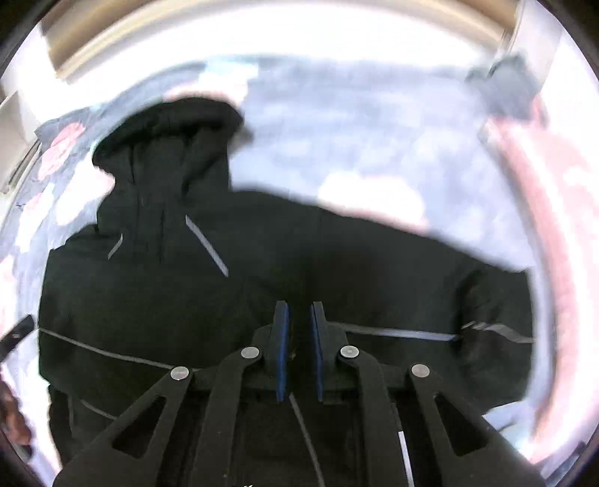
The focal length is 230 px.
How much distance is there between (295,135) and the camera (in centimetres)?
36.1

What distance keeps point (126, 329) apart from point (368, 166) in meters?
0.409

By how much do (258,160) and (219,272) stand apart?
193mm

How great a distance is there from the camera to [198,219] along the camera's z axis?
263 millimetres

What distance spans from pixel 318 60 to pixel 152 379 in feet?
2.314

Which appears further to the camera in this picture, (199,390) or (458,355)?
(458,355)

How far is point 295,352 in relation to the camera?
19.7 cm

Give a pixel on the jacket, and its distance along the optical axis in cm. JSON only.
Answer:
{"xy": [262, 285], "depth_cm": 23.2}

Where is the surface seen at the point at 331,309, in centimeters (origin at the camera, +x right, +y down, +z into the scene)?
(3.0, 6.0, 21.9)

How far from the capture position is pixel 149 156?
0.286 m

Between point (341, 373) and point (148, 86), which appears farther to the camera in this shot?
point (148, 86)

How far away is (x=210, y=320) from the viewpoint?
21.7cm

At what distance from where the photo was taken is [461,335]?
199 mm

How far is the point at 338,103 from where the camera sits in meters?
0.393

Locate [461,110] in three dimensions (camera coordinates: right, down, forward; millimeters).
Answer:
(408, -349, 395)

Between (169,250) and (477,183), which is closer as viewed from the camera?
(169,250)

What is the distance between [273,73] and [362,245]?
1.549ft

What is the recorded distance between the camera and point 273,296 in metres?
0.227
